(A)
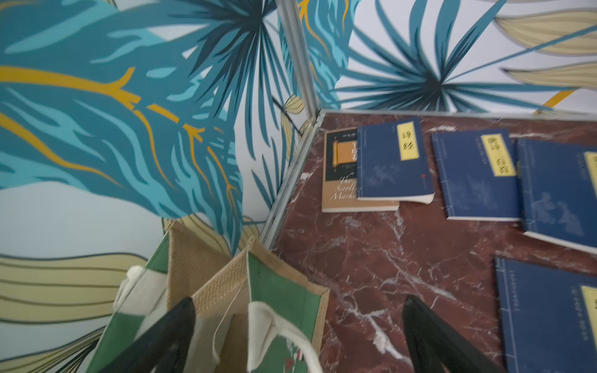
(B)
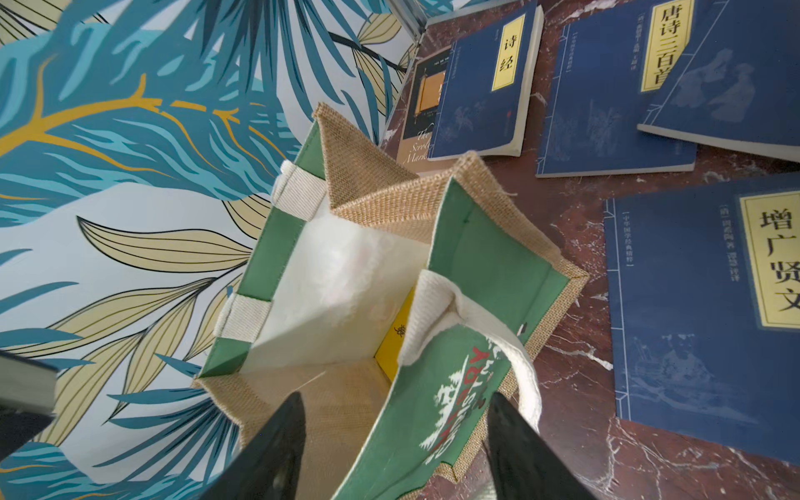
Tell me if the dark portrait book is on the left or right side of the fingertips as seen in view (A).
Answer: right
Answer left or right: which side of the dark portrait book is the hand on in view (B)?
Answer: left
